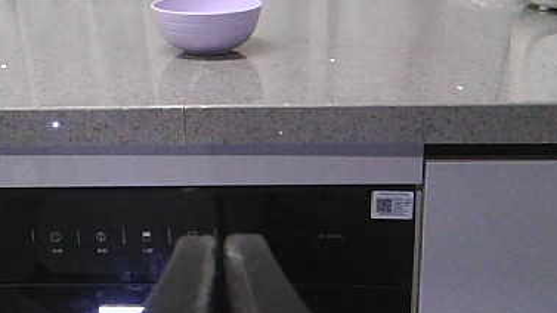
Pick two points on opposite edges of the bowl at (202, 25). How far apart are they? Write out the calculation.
True span: about 11.3 cm
Endpoints: (158, 25), (256, 25)
Span in pixels = 256 - 158 = 98 px
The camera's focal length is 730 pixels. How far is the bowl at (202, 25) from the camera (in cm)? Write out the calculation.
Distance from the camera = focal length * true span / span in pixels = 730 * 11.3 / 98 = 84.2 cm
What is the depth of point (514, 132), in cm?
66.7
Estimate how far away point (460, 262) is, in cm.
73.0
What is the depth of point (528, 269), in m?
0.725
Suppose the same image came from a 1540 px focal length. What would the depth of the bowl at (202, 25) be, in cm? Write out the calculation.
Distance from the camera = focal length * true span / span in pixels = 1540 * 11.3 / 98 = 177.6 cm
